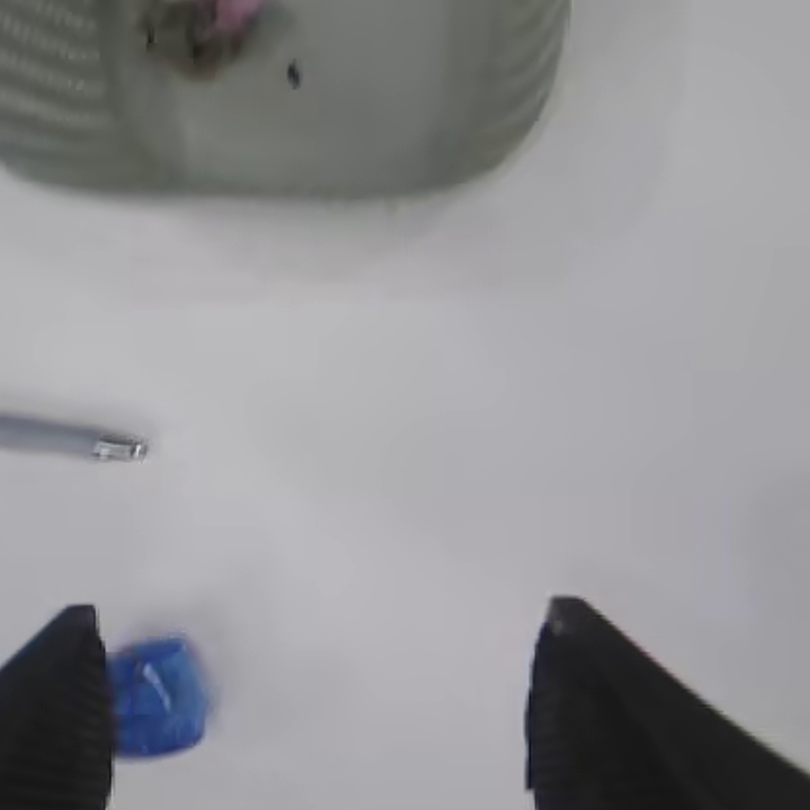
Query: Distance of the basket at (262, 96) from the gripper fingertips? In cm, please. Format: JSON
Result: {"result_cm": 23.9}
